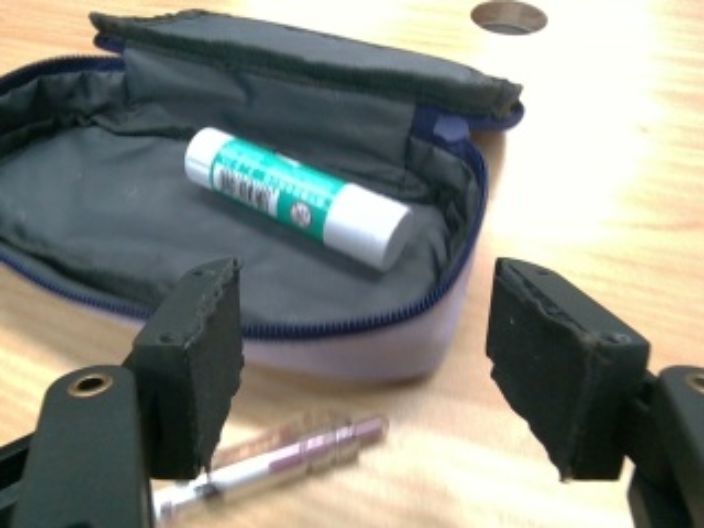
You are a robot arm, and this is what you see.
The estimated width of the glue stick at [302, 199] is 24 millimetres.
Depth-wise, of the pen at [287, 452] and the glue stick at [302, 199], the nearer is the pen.
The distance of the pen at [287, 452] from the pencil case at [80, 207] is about 139 millimetres.
